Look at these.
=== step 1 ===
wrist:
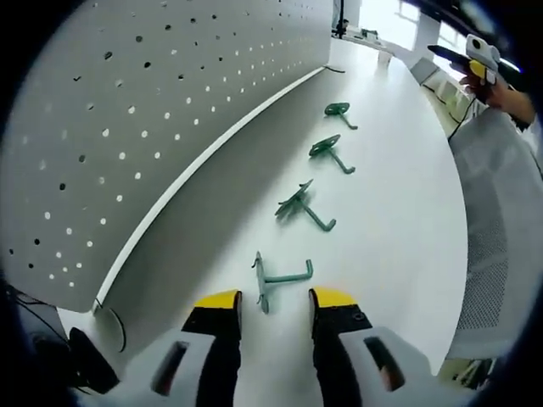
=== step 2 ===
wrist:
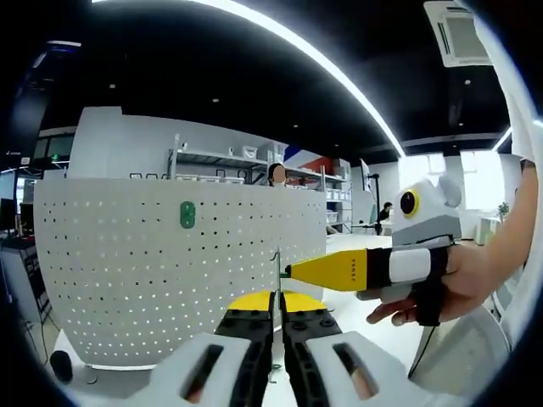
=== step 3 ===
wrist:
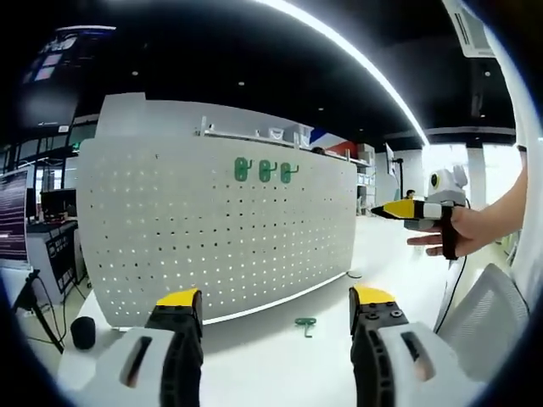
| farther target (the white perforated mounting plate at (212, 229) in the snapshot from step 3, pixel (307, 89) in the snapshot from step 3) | pixel (307, 89) in the snapshot from step 3 |
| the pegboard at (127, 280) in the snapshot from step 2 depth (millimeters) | 197 |
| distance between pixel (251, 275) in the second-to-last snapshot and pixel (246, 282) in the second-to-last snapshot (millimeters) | 18 |
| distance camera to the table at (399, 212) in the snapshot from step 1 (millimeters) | 153 |
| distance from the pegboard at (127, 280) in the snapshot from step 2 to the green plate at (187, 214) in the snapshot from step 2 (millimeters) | 158 |
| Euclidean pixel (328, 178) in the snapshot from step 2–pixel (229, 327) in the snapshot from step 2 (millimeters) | 4490 |
